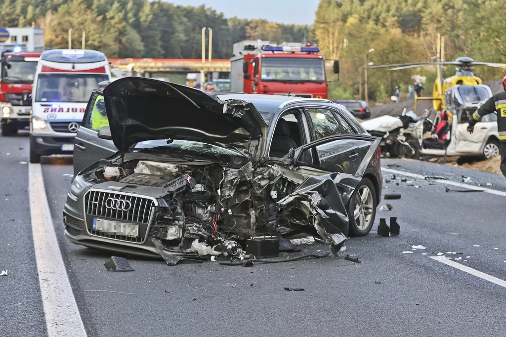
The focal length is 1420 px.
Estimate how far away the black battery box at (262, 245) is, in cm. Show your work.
Edge pixels: (245, 247), (279, 246)
Actual size: about 31.7 cm
Size in the image = sqrt((279 - 245)^2 + (247 - 246)^2) = 34 px
Distance = focal length * actual size / size in the image = 1420 * 31.7 / 34 = 1323.9 cm
